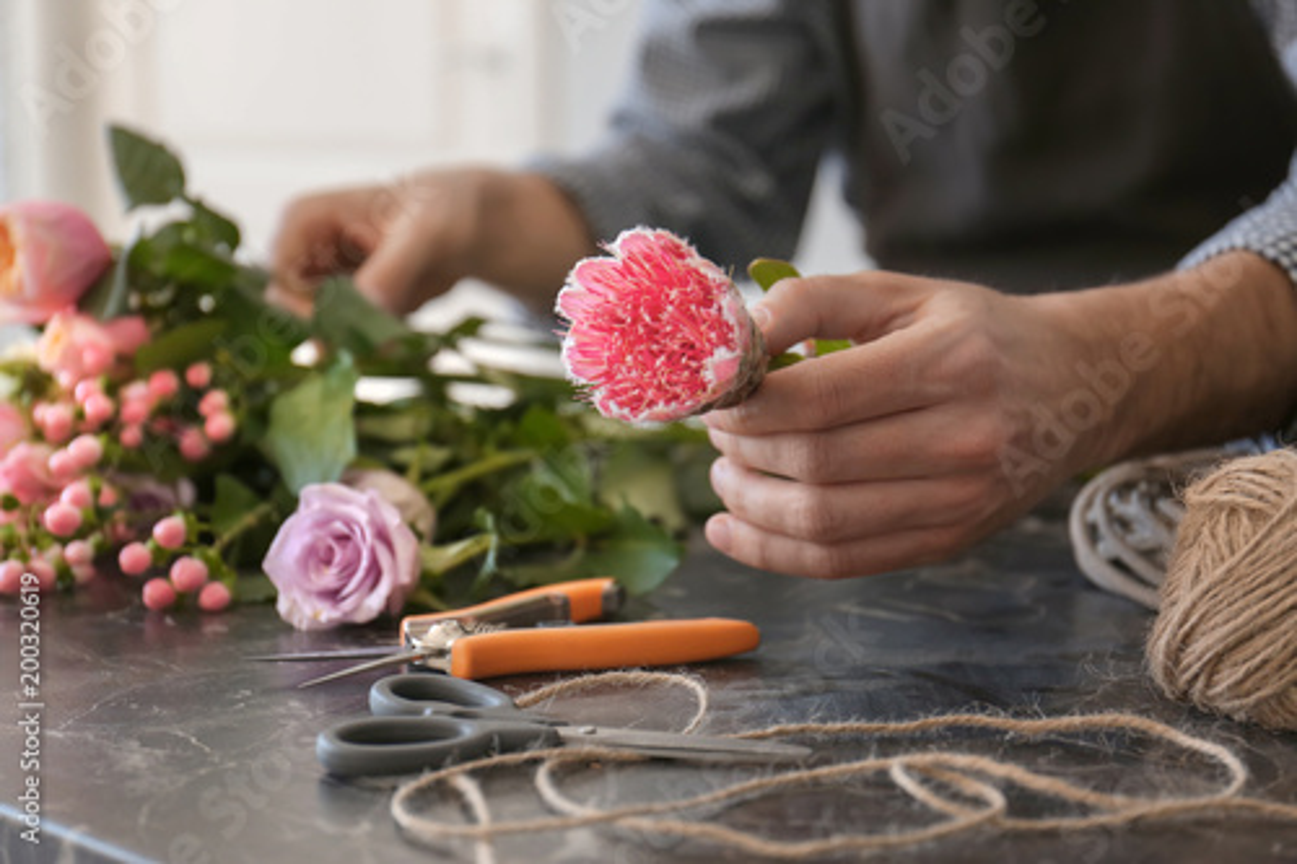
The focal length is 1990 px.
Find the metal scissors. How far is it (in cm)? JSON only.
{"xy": [540, 642], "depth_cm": 69.5}
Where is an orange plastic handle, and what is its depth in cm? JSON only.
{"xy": [600, 647], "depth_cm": 70.0}
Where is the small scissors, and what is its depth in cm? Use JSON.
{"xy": [494, 725], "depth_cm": 61.5}
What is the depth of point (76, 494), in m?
0.802
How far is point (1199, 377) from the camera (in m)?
0.798
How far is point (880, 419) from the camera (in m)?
0.714
